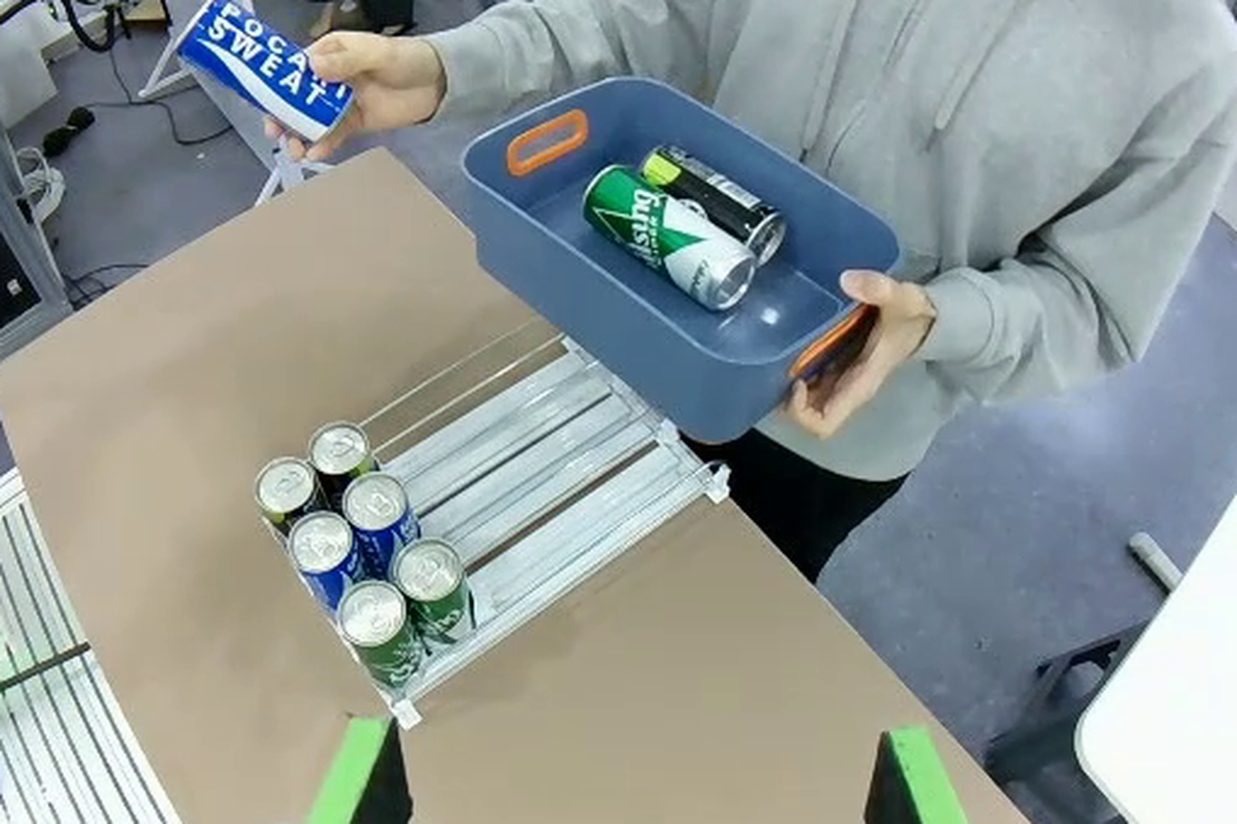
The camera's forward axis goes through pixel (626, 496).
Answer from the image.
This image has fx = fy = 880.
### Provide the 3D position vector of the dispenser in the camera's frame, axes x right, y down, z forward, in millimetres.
[-66, -49, 861]

